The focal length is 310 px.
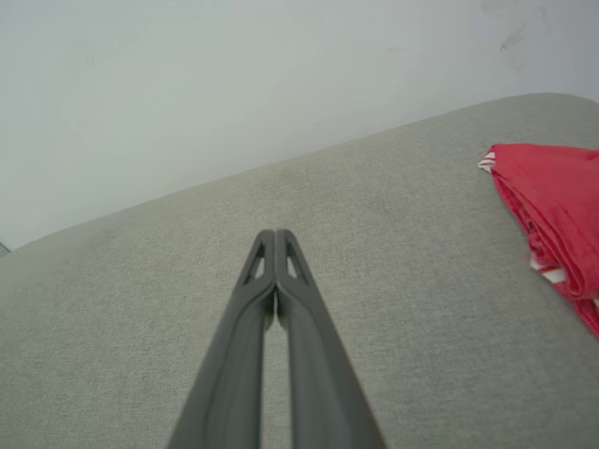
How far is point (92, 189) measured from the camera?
0.733 metres

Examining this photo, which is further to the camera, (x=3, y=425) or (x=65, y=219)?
(x=65, y=219)

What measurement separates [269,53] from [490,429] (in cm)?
59.9

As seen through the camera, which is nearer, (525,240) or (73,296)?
(525,240)

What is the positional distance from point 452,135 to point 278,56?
1.149 feet

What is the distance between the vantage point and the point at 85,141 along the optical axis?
2.146 ft

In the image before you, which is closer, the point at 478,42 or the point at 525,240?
the point at 525,240

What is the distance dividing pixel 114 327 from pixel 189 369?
0.374 feet

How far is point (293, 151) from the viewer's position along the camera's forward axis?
66.9cm

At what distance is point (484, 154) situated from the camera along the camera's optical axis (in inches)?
13.25

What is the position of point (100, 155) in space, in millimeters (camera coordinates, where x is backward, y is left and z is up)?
(-675, 469, 163)

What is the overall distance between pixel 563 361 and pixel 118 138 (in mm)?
777

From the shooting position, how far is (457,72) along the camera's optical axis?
58.2cm

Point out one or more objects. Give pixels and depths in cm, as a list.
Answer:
- garment (591, 231): 19.4 cm

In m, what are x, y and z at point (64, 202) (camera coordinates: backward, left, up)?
(-0.760, 0.631, 0.058)

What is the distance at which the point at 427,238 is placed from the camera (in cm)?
26.6

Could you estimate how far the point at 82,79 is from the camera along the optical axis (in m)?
0.574

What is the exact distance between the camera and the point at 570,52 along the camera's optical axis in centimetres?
56.0
